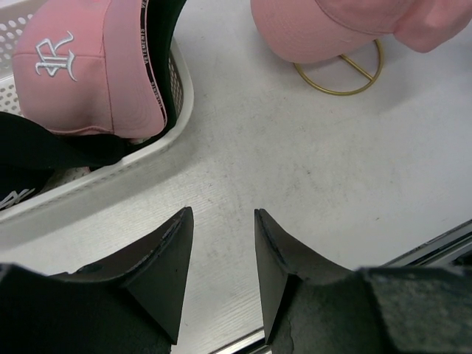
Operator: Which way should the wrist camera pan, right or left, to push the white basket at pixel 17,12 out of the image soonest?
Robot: Right.
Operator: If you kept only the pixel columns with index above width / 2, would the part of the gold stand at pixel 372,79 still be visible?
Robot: Yes.
